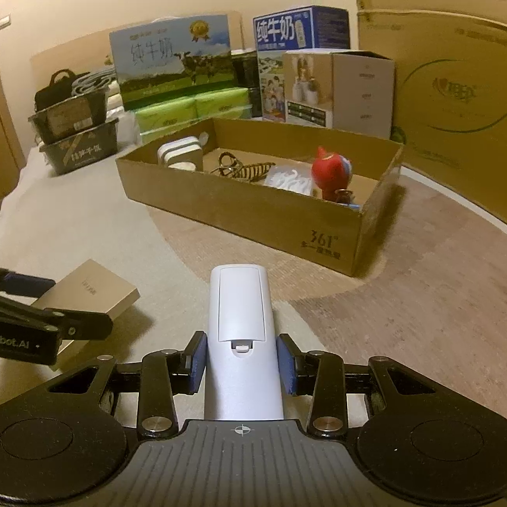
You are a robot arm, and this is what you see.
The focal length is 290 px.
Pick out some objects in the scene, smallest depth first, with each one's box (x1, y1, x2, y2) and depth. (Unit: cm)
- brown cardboard box: [31, 259, 140, 370], 20.0 cm
- open cardboard box: [117, 119, 402, 275], 22.5 cm
- red toy figurine: [311, 146, 352, 202], 27.6 cm
- brown cardboard box: [283, 49, 395, 138], 33.2 cm
- blue milk carton box: [254, 5, 350, 122], 36.7 cm
- large cardboard box: [109, 14, 235, 110], 49.5 cm
- black plastic container: [28, 89, 107, 144], 49.6 cm
- black plastic container: [40, 119, 118, 175], 53.9 cm
- black plastic container: [231, 49, 260, 88], 59.9 cm
- black plastic container: [248, 87, 262, 117], 63.4 cm
- black pouch: [35, 69, 88, 111], 110.0 cm
- brown cardboard box: [225, 11, 246, 50], 140.6 cm

